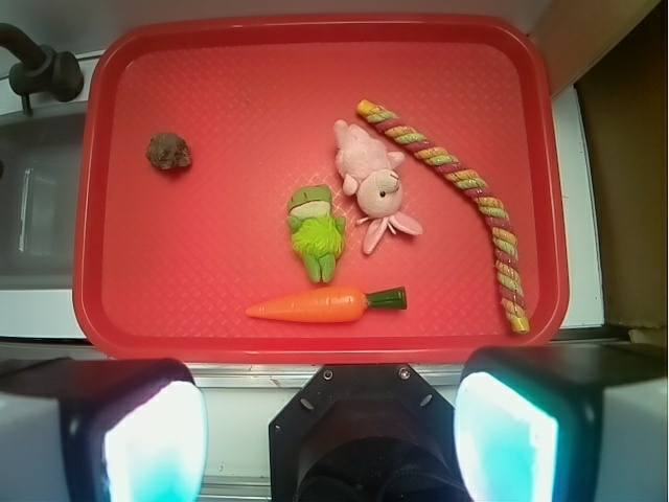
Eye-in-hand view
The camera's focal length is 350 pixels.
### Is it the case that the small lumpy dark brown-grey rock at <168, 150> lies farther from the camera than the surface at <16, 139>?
no

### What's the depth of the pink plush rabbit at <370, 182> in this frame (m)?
0.270 m

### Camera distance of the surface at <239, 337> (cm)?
28.8 cm

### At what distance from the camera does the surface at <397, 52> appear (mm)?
306 mm

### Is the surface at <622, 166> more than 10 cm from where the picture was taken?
yes

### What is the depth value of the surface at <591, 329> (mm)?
281 mm

